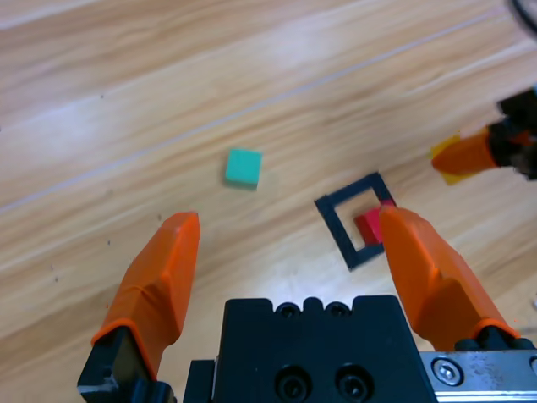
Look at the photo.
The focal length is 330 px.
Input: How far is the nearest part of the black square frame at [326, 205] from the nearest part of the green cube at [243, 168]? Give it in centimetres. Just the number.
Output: 8.3
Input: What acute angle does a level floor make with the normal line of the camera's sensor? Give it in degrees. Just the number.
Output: 76
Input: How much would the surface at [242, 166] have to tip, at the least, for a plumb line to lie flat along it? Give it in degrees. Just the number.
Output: 89
